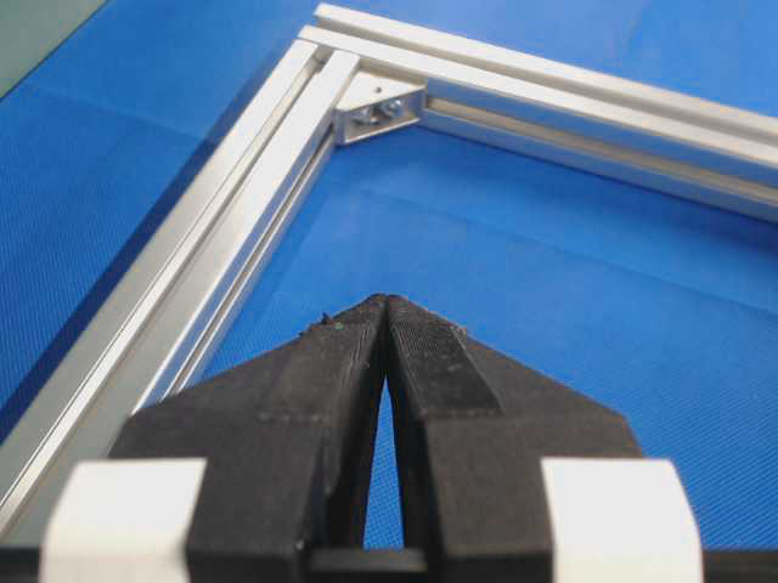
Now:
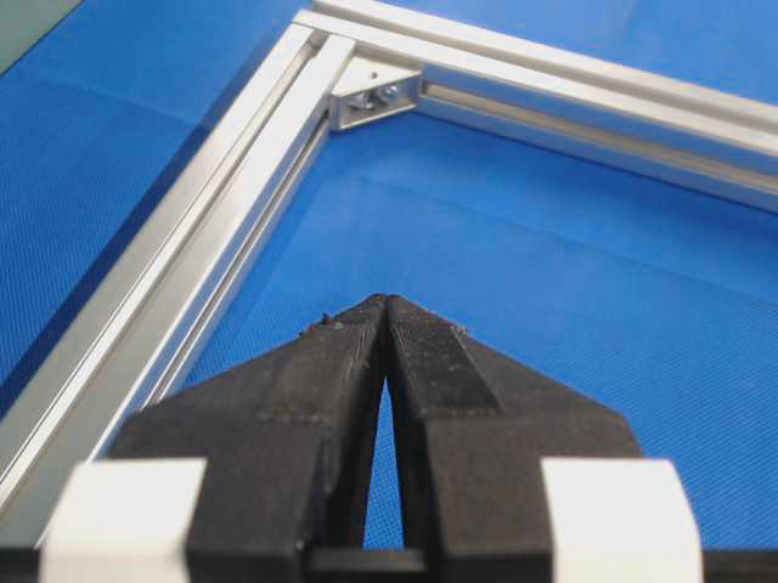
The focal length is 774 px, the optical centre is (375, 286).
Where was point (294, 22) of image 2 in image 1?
[300, 38]
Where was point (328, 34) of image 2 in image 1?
[333, 49]
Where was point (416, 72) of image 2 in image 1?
[419, 86]
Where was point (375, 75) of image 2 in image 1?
[379, 90]
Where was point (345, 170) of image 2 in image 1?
[350, 183]
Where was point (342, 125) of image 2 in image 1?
[347, 139]
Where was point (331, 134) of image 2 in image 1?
[336, 147]
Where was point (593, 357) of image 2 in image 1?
[597, 367]
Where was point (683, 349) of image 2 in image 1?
[686, 358]
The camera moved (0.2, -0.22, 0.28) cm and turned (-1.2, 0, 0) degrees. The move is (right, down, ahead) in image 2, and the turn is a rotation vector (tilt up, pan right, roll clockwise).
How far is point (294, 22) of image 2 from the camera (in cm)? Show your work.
Match in image 1: (300, 38)
Lens distortion: small
Without the rotation = (300, 38) rotated by (1.2, 0, 0) degrees = (299, 20)
Shift in x = 299 - 294 = 5 px, too small to triangulate
Depth: about 31.4 cm
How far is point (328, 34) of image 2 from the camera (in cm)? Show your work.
Match in image 1: (333, 49)
Lens distortion: small
Without the rotation = (333, 49) rotated by (1.2, 0, 0) degrees = (333, 31)
Shift in x = 333 - 328 = 5 px, too small to triangulate
Depth: about 31.0 cm
